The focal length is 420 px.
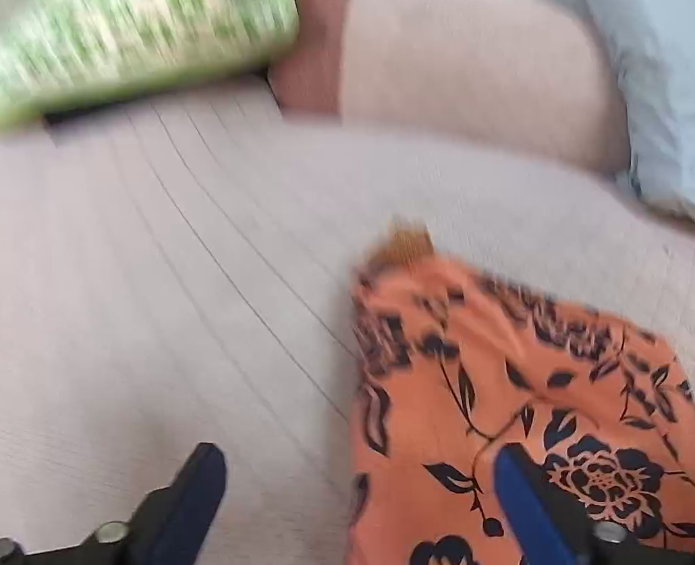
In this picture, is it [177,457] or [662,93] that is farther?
[662,93]

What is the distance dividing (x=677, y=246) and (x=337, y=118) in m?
0.41

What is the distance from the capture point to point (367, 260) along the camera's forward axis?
280mm

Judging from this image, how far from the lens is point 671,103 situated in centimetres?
29.8

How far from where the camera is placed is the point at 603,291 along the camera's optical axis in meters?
0.29

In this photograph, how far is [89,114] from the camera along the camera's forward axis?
420mm

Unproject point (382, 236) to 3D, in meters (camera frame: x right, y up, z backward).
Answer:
(0.025, 0.033, -0.299)

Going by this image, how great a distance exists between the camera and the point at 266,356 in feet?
0.73

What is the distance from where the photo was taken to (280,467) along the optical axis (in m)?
0.18

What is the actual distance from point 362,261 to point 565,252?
6.96 inches

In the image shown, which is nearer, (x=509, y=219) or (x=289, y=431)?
(x=289, y=431)

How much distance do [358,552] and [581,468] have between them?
106 millimetres

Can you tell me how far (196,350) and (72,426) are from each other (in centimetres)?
8.5

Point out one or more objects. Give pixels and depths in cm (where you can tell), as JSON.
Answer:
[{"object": "folded orange garment", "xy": [435, 539]}, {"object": "sofa seat", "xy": [123, 334], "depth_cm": 22.1}, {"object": "green cushion", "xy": [136, 23], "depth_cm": 31.8}]

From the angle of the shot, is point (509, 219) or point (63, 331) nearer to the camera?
point (63, 331)

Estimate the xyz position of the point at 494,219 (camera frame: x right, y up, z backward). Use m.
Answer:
(0.123, 0.056, -0.333)

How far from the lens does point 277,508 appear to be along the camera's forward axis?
0.17m

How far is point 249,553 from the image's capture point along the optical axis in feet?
0.49
